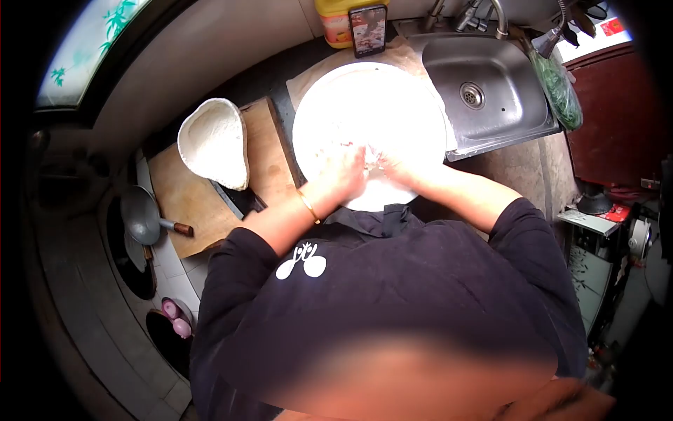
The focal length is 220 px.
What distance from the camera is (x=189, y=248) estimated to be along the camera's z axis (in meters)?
0.526

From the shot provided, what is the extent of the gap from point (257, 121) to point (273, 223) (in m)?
0.276

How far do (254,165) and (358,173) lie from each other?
246 mm

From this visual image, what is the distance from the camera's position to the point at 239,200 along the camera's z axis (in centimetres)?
46.3

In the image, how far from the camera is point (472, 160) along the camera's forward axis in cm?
134.3

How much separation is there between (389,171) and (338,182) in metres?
0.095

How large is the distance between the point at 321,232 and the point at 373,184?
0.158m

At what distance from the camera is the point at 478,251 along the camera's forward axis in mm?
201

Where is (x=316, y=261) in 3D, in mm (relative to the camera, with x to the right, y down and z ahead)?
(-34, 56, 226)

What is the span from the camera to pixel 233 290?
21.4 centimetres

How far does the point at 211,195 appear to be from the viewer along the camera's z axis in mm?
474

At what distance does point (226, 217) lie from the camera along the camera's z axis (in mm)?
486

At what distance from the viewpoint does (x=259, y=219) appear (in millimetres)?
308

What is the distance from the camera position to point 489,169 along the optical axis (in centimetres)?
123.8

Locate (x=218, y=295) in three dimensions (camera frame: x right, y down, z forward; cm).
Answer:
(-15.2, 10.0, 20.5)

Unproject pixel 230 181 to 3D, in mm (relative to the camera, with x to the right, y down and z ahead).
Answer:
(-244, -59, 400)
